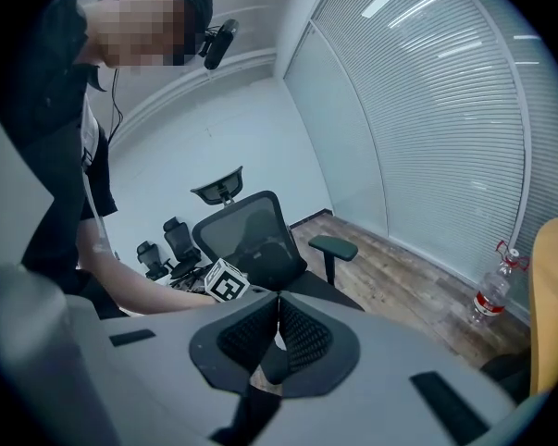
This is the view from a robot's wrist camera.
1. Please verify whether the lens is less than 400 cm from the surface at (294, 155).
Yes
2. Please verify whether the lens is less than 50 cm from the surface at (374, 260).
No
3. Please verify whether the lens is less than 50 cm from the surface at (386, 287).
No
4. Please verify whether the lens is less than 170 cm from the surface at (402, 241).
Yes
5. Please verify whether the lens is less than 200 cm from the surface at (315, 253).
Yes
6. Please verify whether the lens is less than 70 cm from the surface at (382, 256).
No
